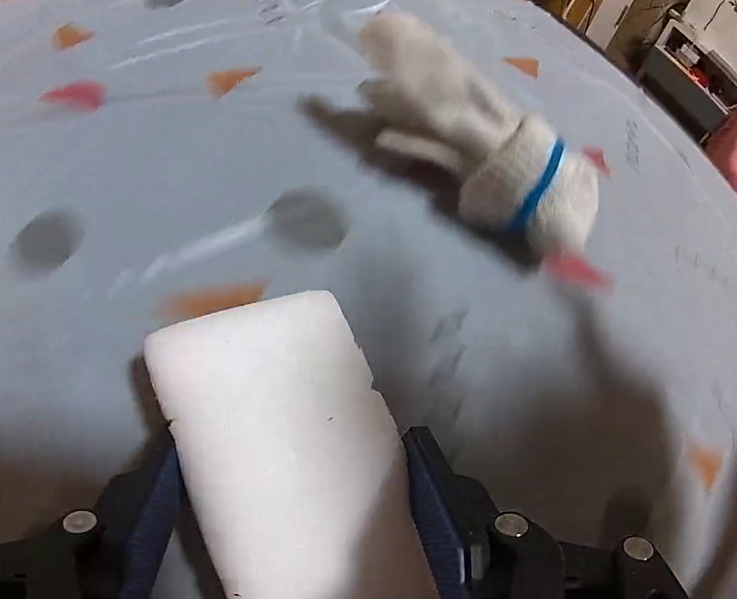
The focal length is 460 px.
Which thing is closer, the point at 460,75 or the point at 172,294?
the point at 172,294

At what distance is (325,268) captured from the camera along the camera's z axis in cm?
16.1

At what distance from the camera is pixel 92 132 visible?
0.538 ft

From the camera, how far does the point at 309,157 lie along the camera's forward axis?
0.19 meters

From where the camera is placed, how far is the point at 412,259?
17.4 cm

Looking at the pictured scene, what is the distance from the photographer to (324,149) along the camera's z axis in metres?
0.19

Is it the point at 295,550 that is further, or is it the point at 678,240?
the point at 678,240

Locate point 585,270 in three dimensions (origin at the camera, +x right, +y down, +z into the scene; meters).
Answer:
(0.104, -0.014, 0.199)

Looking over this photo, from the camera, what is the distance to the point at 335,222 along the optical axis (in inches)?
6.80

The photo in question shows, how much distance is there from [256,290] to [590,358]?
0.443 ft

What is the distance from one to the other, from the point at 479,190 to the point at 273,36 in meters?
0.16

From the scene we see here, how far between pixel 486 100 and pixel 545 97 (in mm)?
151

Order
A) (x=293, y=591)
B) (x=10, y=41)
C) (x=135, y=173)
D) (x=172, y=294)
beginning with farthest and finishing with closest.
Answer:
1. (x=10, y=41)
2. (x=135, y=173)
3. (x=172, y=294)
4. (x=293, y=591)

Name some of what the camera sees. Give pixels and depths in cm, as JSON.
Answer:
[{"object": "patterned tablecloth", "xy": [3, 316], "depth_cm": 11.6}, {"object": "white sponge block", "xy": [287, 464], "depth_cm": 10.4}]

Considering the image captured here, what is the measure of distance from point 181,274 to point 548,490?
0.15 meters

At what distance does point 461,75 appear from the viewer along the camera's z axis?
0.16 meters

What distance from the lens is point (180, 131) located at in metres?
0.18

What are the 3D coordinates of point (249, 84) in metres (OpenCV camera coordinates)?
(-0.056, -0.108, 0.204)
